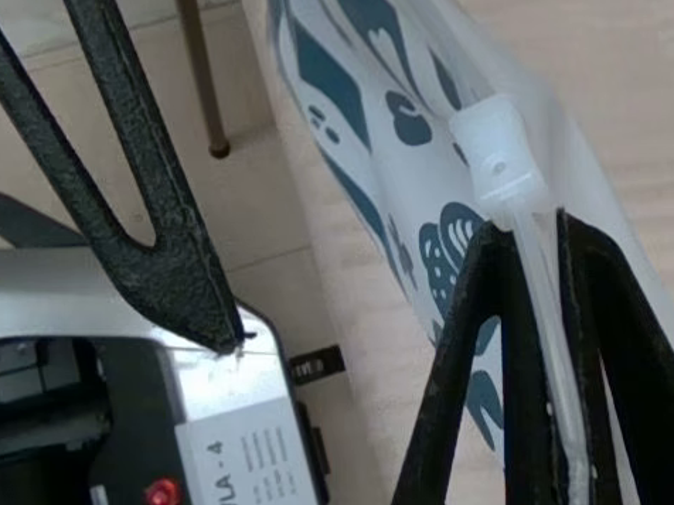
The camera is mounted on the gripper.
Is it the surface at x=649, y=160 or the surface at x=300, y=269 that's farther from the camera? surface at x=300, y=269
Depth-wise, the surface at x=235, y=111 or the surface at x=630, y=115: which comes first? surface at x=630, y=115
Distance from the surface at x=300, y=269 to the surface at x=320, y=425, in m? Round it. 0.20
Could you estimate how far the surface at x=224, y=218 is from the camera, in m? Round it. 1.16
